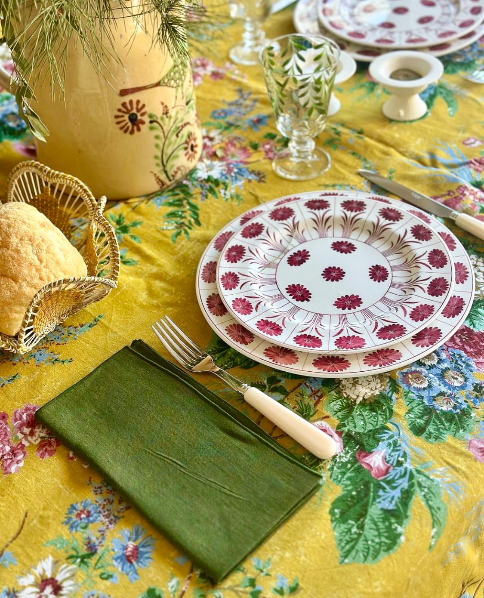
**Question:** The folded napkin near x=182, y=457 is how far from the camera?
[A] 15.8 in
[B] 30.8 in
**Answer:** [B] 30.8 in

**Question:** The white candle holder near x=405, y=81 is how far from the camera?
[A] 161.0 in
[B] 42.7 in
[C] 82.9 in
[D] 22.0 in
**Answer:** [B] 42.7 in

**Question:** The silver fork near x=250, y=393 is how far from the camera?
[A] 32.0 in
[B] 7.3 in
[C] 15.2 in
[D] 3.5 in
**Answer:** [A] 32.0 in

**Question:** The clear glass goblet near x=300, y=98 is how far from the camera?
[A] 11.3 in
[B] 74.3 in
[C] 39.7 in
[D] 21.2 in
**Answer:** [C] 39.7 in

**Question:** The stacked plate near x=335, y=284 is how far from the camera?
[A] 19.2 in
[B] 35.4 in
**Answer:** [B] 35.4 in

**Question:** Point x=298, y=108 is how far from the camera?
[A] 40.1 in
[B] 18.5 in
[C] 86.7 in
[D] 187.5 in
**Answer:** [A] 40.1 in

